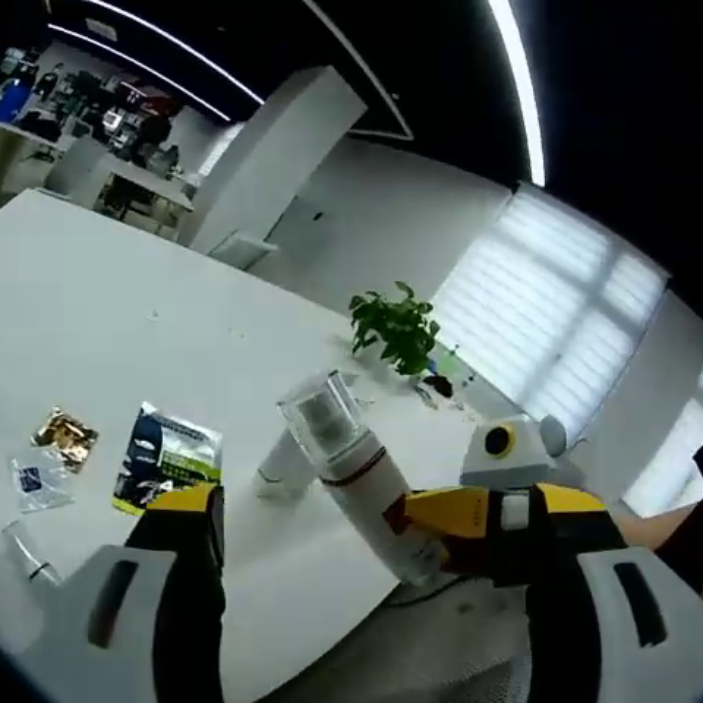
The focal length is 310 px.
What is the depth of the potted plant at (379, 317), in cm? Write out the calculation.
Real size ≈ 36.2 cm
Endpoints: (350, 305), (434, 342)
Size in pixels = √((434 − 350)² + (342 − 305)²) = 92 px
Depth = focal length × real size ÷ size in pixels = 310 × 36.2 ÷ 92 = 122.0 cm
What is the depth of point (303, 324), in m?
1.125
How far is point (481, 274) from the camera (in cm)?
255.5
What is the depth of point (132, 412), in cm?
28.5
